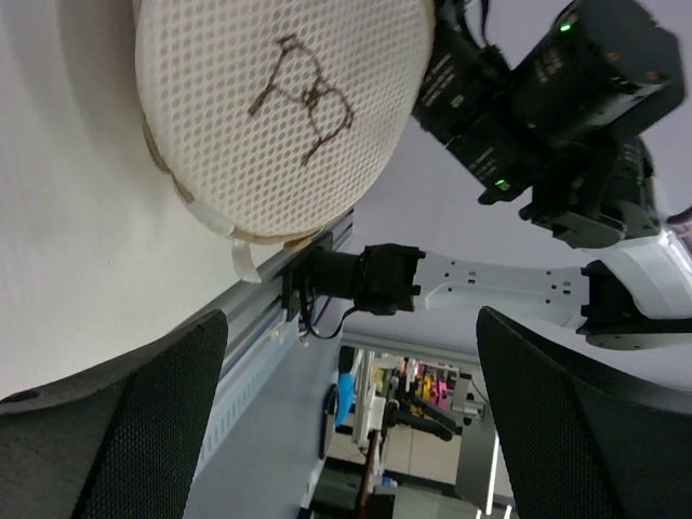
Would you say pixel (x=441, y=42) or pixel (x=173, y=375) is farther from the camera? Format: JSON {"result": "pixel (x=441, y=42)"}
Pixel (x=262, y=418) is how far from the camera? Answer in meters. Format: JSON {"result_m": 0.481}
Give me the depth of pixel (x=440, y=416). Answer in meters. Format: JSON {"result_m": 1.448}
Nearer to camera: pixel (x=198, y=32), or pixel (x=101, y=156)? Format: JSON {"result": "pixel (x=198, y=32)"}
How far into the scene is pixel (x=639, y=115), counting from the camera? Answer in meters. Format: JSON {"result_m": 0.212}
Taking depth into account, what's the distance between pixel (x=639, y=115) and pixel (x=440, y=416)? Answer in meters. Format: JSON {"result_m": 1.386}
